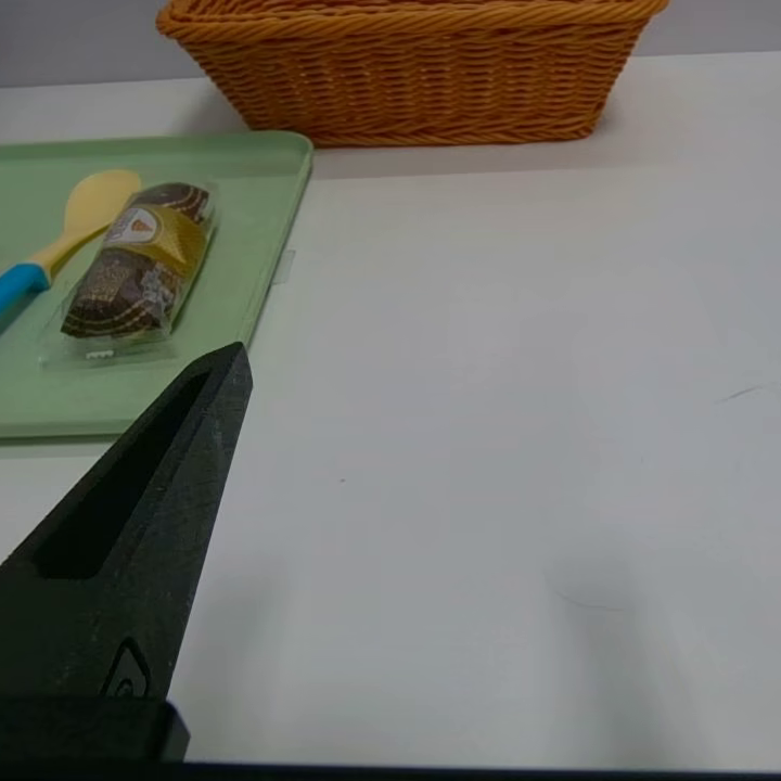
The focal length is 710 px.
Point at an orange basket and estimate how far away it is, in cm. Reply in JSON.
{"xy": [407, 77], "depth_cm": 41.1}
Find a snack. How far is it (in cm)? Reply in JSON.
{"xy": [136, 271], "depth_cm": 29.4}
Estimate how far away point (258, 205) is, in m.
0.390
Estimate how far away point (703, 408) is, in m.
0.264
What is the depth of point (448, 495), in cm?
23.9
